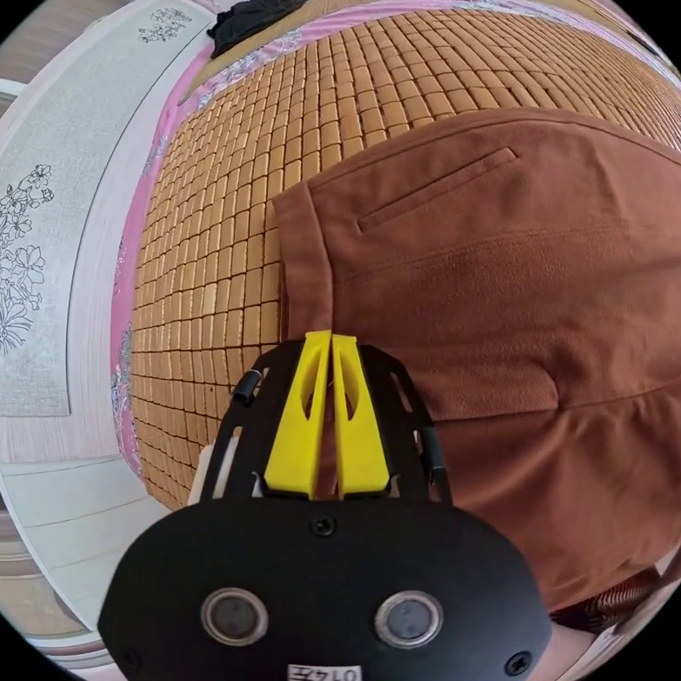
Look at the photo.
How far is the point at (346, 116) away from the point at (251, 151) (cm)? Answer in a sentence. A straight line from the point at (346, 116) to the point at (251, 151) would be 13.3 centimetres long.
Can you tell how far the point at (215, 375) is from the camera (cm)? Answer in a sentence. By my estimate, the point at (215, 375) is 24.4 centimetres from the camera.
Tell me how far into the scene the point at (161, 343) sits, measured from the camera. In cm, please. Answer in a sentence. The distance from the camera to the point at (161, 343) is 29.2 centimetres.
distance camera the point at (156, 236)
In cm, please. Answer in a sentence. The photo places the point at (156, 236) at a depth of 32.7 centimetres.
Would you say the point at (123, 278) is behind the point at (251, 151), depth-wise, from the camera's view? Yep
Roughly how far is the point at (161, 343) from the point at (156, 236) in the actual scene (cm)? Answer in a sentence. distance from the point at (161, 343) to the point at (156, 236) is roughly 20.0 centimetres
